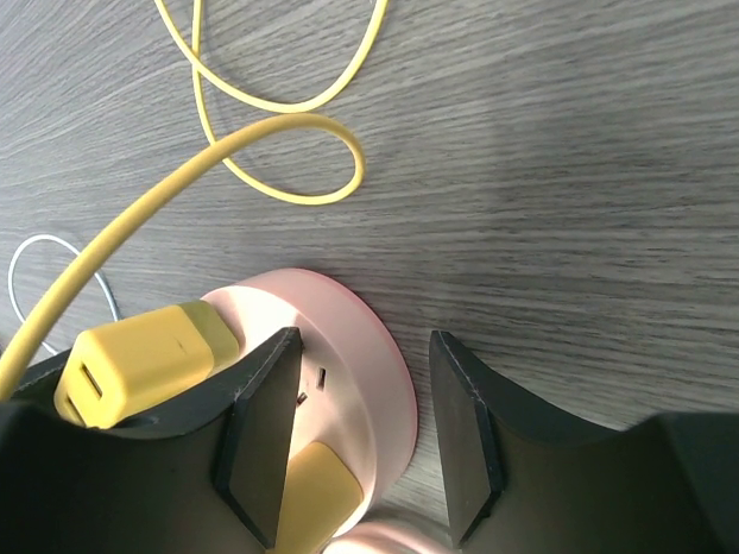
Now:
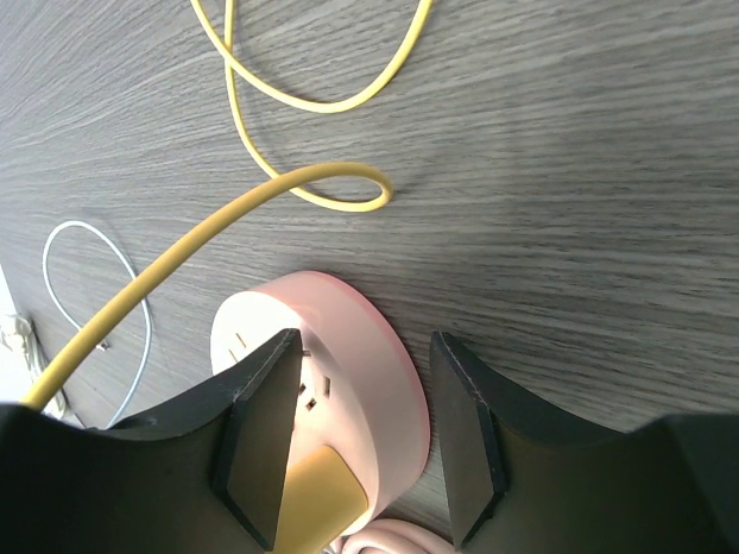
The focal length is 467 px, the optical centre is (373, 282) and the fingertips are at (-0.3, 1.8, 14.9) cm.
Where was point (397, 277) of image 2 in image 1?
[364, 269]
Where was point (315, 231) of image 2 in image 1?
[285, 229]
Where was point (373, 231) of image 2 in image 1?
[340, 226]
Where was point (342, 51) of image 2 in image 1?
[307, 57]
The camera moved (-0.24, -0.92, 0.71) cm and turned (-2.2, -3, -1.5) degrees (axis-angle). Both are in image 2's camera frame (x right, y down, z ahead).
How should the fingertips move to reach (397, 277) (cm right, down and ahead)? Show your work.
Match in image 1: (364, 269)
Lens distortion: small
Without the rotation = (364, 269) rotated by (2.2, 3, 1.5) degrees = (389, 251)
Disparity in y = 251 - 277 = -26 px
Pixels from centre = 251 - 282 = -31 px
Depth = (focal length * move down - pixels from centre * move ahead) / disparity = (467 * (-0.92) - (-31) * 0.71) / (-26) = (-429.64 - (-22.01)) / (-26) = -407.63 / (-26) = 15.7 cm
Right of the camera = (x - centre x) * depth / focal length = (397 - 373) * 15.7 / 467 = 0.8 cm
Down from the camera = (y - centre y) * depth / focal length = (277 - 282) * 15.7 / 467 = -0.2 cm
Offset = (right, down, depth) - fingertips = (0.8, -0.2, 15.7) - (-0.3, 1.8, 14.9) = (1.1, -2.0, 0.8) cm
Between the fingers? no
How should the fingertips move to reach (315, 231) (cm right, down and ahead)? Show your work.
Match in image 1: (285, 229)
Lens distortion: small
Without the rotation = (285, 229) rotated by (2.2, 3, 1.5) degrees = (311, 209)
Disparity in y = 209 - 231 = -22 px
Pixels from centre = 209 - 282 = -73 px
Depth = (focal length * move down - pixels from centre * move ahead) / disparity = (467 * (-0.92) - (-73) * 0.71) / (-22) = (-429.64 - (-51.83)) / (-22) = -377.81 / (-22) = 17.2 cm
Right of the camera = (x - centre x) * depth / focal length = (315 - 373) * 17.2 / 467 = -2.1 cm
Down from the camera = (y - centre y) * depth / focal length = (231 - 282) * 17.2 / 467 = -1.9 cm
Offset = (right, down, depth) - fingertips = (-2.1, -1.9, 17.2) - (-0.3, 1.8, 14.9) = (-1.8, -3.7, 2.3) cm
Between the fingers? no
